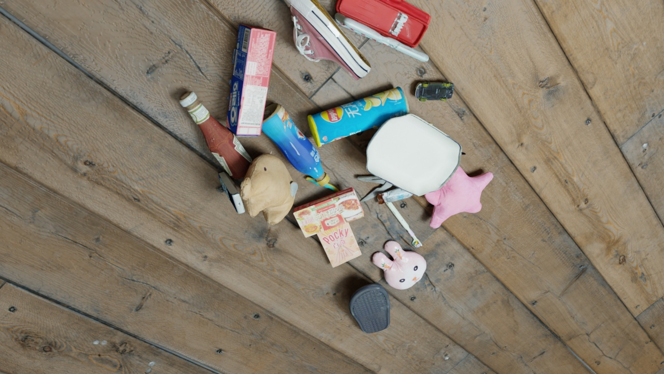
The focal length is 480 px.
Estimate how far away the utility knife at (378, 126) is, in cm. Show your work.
Edges: (374, 126), (432, 123)
Real size across the line of sight ~ 13.4 cm
Size in the image = sqrt((432 - 374)**2 + (126 - 123)**2) = 58 px
Depth = focal length * real size / size in the image = 480 * 13.4 / 58 = 110.9 cm
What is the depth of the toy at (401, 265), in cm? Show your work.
Edges: (384, 243), (419, 280)
Real size across the line of sight ~ 13.8 cm
Size in the image = sqrt((419 - 384)**2 + (280 - 243)**2) = 51 px
Depth = focal length * real size / size in the image = 480 * 13.8 / 51 = 129.9 cm
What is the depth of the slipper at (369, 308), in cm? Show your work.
Edges: (369, 284), (369, 333)
Real size across the line of sight ~ 13.7 cm
Size in the image = 333 - 284 = 49 px
Depth = focal length * real size / size in the image = 480 * 13.7 / 49 = 134.2 cm
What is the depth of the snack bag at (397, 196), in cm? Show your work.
Edges: (378, 201), (411, 193)
Real size across the line of sight ~ 8.5 cm
Size in the image = sqrt((411 - 378)**2 + (201 - 193)**2) = 34 px
Depth = focal length * real size / size in the image = 480 * 8.5 / 34 = 120.0 cm
